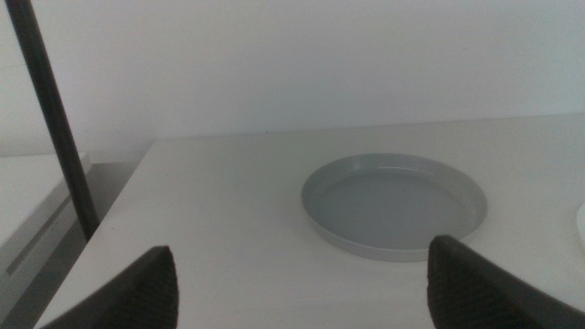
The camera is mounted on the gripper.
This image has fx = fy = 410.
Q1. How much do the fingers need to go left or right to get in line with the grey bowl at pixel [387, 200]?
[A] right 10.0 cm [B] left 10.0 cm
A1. A

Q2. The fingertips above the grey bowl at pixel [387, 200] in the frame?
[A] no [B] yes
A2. A

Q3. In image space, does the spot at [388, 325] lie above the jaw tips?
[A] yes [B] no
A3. B

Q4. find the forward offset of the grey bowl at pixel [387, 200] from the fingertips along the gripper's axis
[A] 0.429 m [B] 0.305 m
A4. B

